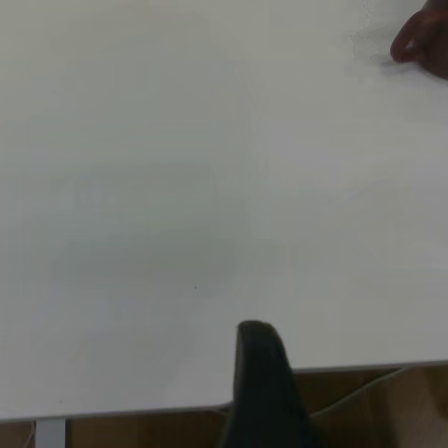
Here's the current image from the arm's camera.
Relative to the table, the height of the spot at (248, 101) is 0.00 meters.
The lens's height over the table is 0.45 meters.
